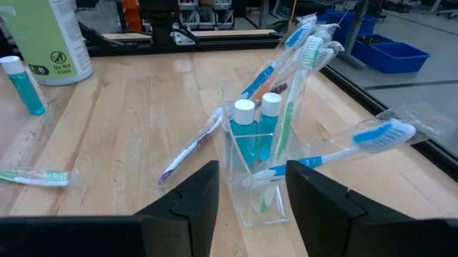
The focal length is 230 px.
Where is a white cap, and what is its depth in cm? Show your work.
Pixel: (244, 111)
Endpoints: (243, 124), (245, 99)
Size in pixels = sqrt((245 - 243)**2 + (124 - 99)**2) = 25 px
Real size ~ 2.8 cm
Depth = focal length * real size / size in pixels = 230 * 2.8 / 25 = 25.8 cm
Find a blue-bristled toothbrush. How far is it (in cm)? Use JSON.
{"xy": [296, 39], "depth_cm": 23.7}
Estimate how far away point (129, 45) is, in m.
0.578
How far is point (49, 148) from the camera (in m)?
0.320
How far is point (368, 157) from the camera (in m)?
0.333
